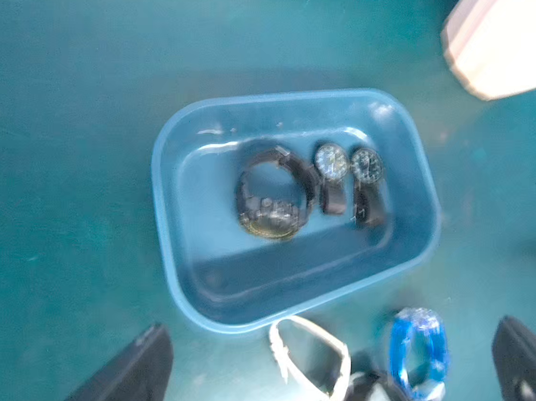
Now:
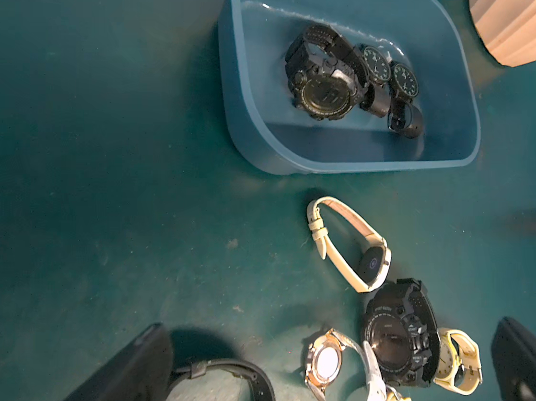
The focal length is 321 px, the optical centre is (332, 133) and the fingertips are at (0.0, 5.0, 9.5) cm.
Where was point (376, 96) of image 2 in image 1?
[330, 199]
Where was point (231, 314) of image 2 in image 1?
out of view
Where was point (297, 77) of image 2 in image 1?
[241, 218]
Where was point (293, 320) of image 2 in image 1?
out of view
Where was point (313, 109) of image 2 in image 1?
[266, 234]
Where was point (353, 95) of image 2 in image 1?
[303, 211]
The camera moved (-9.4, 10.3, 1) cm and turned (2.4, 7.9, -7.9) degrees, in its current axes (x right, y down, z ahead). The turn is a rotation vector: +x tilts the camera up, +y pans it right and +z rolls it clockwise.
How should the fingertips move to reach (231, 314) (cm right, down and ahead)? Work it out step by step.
Same point in image 1: out of view, so can't triangulate
Depth by eye ≈ 20.6 cm
Right of the camera ≈ -6.4 cm
Down from the camera ≈ 10.8 cm
Offset = (right, down, depth) - fingertips = (-6.4, 10.8, 20.6) - (0.0, 5.0, 9.5) = (-6.4, 5.8, 11.1) cm
Between the fingers? no
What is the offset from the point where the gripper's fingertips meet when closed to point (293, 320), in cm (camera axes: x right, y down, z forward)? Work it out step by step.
Same point in image 1: out of view, so can't triangulate
Depth by eye ≈ 22.8 cm
Right of the camera ≈ -2.7 cm
Down from the camera ≈ 12.4 cm
Offset = (right, down, depth) - fingertips = (-2.7, 12.4, 22.8) - (0.0, 5.0, 9.5) = (-2.7, 7.4, 13.3) cm
Between the fingers? no
